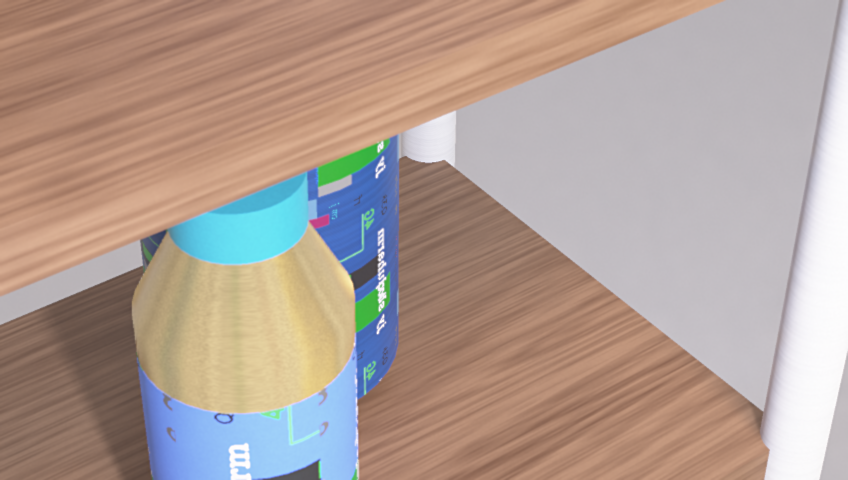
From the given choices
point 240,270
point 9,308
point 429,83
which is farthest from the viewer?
point 9,308

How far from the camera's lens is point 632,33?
332mm

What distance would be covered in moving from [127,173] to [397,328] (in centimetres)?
20.6

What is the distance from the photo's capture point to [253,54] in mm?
304

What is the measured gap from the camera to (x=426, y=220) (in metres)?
0.53

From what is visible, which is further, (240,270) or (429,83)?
(240,270)

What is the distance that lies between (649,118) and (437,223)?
6.261 ft

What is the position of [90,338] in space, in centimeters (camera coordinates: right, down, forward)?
(-9.5, 2.8, 48.9)

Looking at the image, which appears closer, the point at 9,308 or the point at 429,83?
the point at 429,83

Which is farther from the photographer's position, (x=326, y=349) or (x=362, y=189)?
(x=362, y=189)

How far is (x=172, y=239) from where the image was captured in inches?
14.22

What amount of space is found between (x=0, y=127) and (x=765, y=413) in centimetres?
24.2

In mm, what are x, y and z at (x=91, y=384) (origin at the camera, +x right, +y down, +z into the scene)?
(-91, 40, 474)

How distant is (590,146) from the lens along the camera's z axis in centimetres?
235.4

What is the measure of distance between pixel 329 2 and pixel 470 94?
31 mm

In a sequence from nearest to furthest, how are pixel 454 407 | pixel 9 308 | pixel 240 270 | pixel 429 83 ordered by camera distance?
pixel 429 83 < pixel 240 270 < pixel 454 407 < pixel 9 308

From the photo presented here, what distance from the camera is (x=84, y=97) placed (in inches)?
11.51

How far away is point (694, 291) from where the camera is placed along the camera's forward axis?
211.4 centimetres

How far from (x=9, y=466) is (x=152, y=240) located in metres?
0.07

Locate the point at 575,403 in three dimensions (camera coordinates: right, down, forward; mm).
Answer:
(41, 45, 471)

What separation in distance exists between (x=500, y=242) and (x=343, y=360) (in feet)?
0.51

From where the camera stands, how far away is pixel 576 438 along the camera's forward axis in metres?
0.46

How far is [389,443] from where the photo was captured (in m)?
0.46
